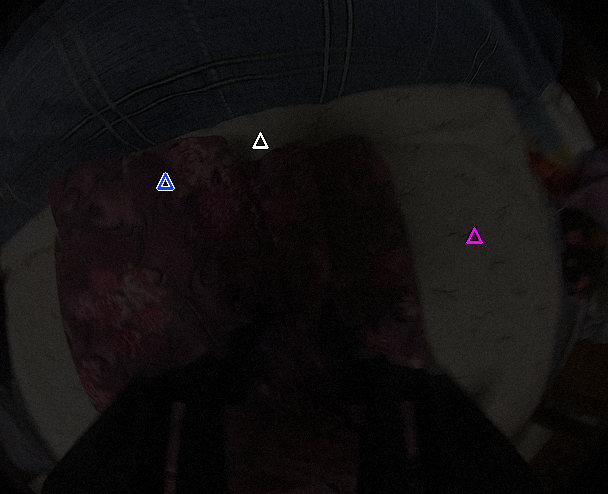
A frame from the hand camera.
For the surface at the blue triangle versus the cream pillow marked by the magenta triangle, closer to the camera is the surface at the blue triangle.
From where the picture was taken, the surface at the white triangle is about 16.4 cm away.
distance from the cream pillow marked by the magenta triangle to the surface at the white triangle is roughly 18.9 cm
